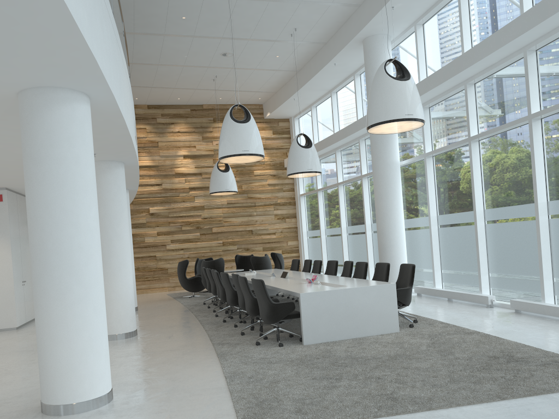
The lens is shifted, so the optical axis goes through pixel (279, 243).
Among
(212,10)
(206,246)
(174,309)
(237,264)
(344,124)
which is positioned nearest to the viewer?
(212,10)

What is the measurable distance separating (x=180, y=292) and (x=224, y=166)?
4.94 m

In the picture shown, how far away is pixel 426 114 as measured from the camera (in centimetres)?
1077

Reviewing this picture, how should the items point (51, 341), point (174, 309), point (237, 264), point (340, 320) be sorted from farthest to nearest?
point (237, 264) > point (174, 309) > point (340, 320) > point (51, 341)

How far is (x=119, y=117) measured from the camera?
5.75 metres

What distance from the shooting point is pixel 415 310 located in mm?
9071

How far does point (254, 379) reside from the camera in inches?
205

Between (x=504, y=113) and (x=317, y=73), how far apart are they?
255 inches

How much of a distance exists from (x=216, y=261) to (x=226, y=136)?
531 cm

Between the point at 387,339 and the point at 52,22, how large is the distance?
538cm

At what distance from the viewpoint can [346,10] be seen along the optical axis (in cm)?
1118

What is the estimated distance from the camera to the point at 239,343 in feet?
23.6

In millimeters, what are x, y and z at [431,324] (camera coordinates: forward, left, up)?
(7520, -2362, -1272)

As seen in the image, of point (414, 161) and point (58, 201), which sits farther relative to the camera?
point (414, 161)

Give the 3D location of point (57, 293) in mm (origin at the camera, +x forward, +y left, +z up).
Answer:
(4554, 2093, -478)

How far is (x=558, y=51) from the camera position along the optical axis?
7.26m

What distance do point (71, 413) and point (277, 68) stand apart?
12316 mm

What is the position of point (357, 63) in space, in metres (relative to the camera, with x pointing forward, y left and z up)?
(13.15, -2.11, 4.88)

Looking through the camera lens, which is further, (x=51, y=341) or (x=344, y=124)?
(x=344, y=124)

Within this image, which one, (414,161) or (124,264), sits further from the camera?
(414,161)

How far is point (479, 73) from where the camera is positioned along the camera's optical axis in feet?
29.0

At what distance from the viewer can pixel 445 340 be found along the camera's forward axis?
253 inches

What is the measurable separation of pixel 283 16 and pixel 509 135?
19.4 feet
